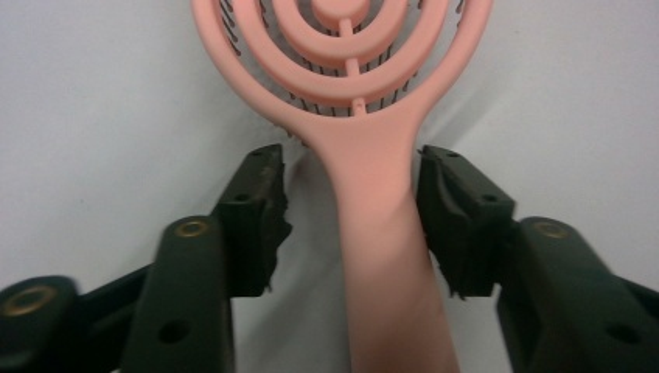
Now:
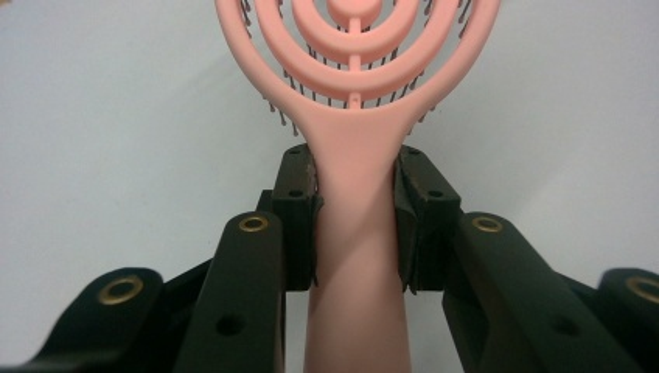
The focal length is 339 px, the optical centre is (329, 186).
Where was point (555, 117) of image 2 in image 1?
[559, 18]
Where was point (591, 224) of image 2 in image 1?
[582, 169]
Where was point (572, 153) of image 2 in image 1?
[574, 71]
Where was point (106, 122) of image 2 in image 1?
out of view
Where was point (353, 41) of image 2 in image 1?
moved
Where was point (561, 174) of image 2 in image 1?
[556, 102]
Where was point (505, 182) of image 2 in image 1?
[487, 112]
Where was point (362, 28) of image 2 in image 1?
moved
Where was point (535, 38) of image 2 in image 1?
out of view
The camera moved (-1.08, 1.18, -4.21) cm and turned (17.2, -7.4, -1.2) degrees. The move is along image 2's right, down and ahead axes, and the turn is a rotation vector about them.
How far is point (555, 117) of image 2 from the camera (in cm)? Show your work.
Same point in image 1: (559, 18)
Lens distortion: small
Without the rotation = (559, 18) rotated by (-17.2, 7.4, 1.2) degrees = (604, 127)
Disparity in x = 604 - 555 = 49 px
Pixels from centre = 604 - 329 = 275 px
Depth = (focal length * move right - pixels from centre * move ahead) / disparity = (339 * (-1.08) - 275 * (-4.21)) / 49 = (-366.12 - (-1157.75)) / 49 = 791.63 / 49 = 16.2 cm
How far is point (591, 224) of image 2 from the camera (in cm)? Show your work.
Same point in image 1: (582, 169)
Lens distortion: small
Without the rotation = (582, 169) rotated by (-17.2, 7.4, 1.2) degrees = (668, 284)
Disparity in x = 668 - 591 = 77 px
Pixels from centre = 668 - 329 = 339 px
Depth = (focal length * move right - pixels from centre * move ahead) / disparity = (339 * (-1.08) - 339 * (-4.21)) / 77 = (-366.12 - (-1427.19)) / 77 = 1061.07 / 77 = 13.8 cm
